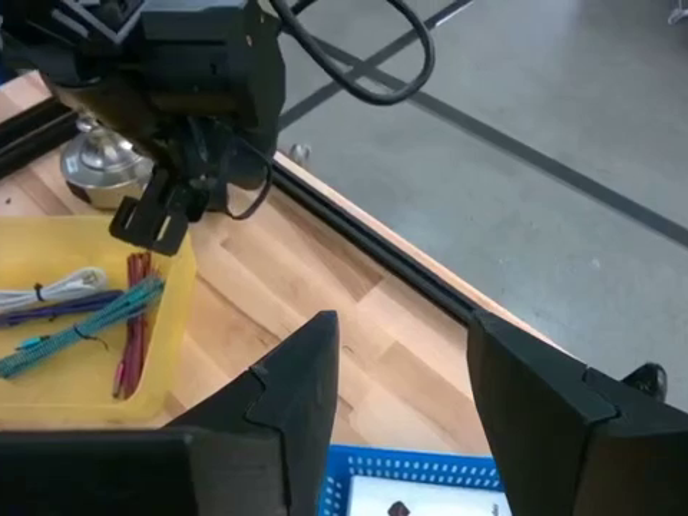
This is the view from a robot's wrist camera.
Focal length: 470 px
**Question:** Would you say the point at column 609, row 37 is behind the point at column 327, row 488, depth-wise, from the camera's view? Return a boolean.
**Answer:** true

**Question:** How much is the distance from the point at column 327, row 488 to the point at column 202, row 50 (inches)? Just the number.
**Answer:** 11.7

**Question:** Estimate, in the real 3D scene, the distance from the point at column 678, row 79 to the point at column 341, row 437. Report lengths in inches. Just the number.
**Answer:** 89.6

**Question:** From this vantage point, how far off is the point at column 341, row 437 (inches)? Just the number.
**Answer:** 15.6

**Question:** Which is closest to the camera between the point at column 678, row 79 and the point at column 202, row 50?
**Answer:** point at column 202, row 50

